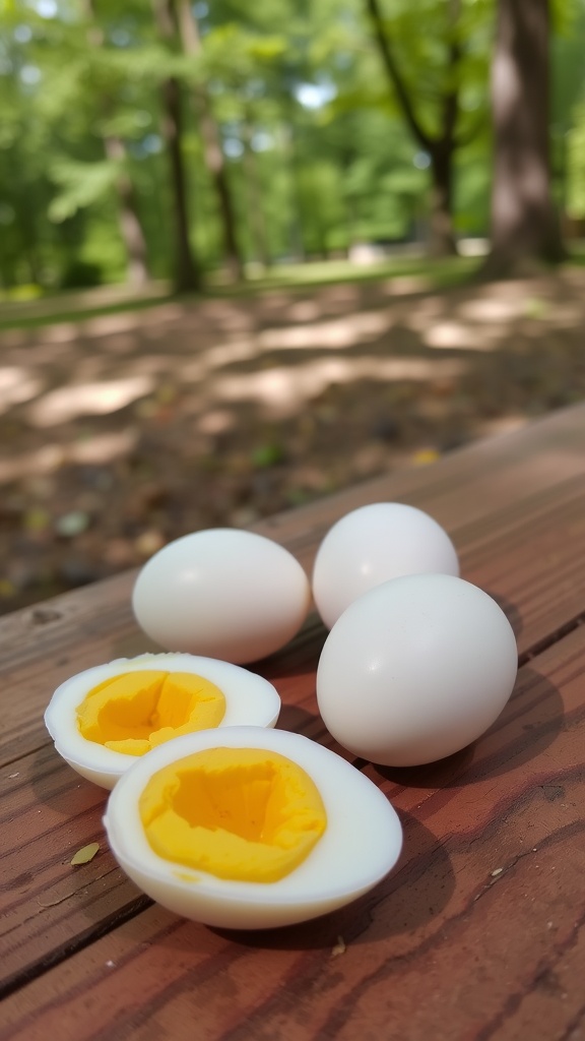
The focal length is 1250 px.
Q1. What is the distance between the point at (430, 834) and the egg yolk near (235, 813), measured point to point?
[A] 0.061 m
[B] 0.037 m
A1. B

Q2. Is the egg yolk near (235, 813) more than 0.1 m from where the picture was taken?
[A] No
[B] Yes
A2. B

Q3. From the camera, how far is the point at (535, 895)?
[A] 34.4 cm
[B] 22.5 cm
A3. B

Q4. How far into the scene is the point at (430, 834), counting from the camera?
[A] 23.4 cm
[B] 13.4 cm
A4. A

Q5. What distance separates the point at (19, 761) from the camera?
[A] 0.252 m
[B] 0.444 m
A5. A

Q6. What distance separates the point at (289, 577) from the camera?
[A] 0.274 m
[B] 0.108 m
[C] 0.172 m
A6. A

